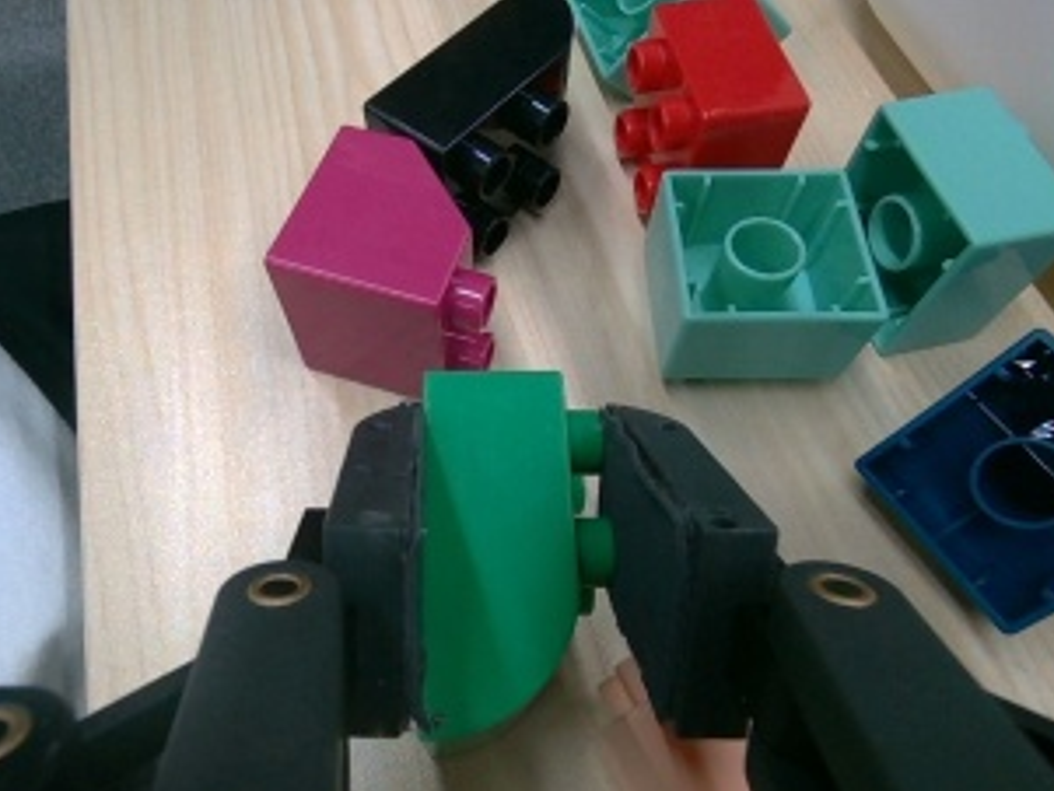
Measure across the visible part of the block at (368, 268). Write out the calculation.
True size ~ 3.3 cm
Edge pixels: (284, 308), (465, 224)
Apparent size = sqrt((465 - 284)**2 + (308 - 224)**2) = 200 px
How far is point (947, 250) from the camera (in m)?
0.123
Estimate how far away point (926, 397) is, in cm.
13.4
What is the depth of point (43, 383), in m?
0.220
